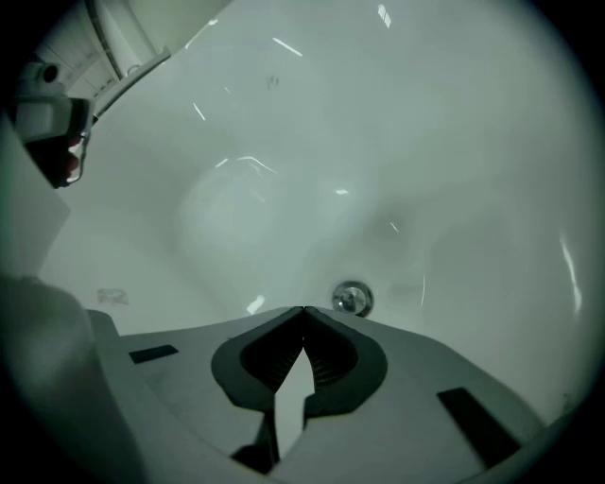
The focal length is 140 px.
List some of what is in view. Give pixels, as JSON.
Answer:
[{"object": "stopper", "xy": [352, 300]}]

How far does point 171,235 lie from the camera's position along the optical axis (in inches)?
15.84
